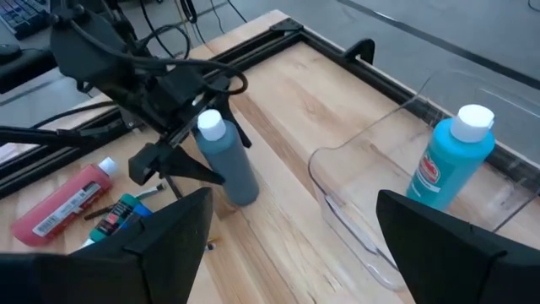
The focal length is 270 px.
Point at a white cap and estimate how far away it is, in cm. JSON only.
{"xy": [471, 126], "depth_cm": 23.3}
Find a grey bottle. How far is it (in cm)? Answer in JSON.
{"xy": [218, 140], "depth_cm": 30.5}
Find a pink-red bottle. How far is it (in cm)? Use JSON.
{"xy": [42, 224], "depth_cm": 40.3}
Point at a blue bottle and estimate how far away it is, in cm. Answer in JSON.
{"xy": [461, 143], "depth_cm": 24.8}
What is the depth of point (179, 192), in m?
0.444
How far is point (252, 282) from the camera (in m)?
0.345
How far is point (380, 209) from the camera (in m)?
0.105
